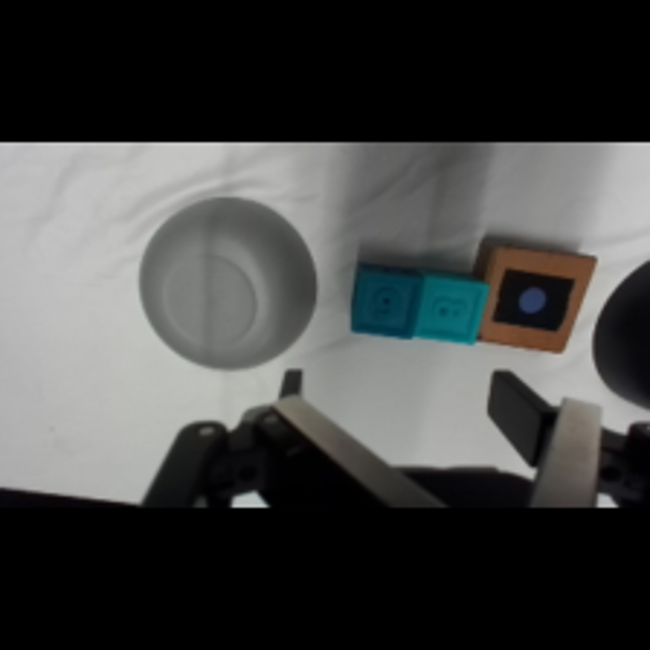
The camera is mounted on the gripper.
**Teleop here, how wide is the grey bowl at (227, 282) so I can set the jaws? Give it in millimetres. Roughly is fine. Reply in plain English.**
Measured across, the grey bowl at (227, 282) comes to 158 mm.

